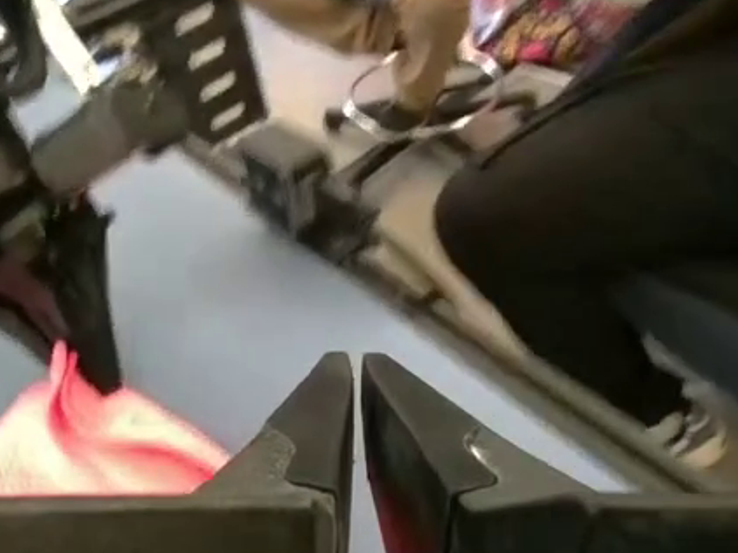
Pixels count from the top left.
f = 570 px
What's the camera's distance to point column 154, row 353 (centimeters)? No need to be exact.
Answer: 26 cm
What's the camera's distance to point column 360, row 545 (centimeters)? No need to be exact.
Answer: 19 cm
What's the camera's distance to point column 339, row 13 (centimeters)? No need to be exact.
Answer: 105 cm
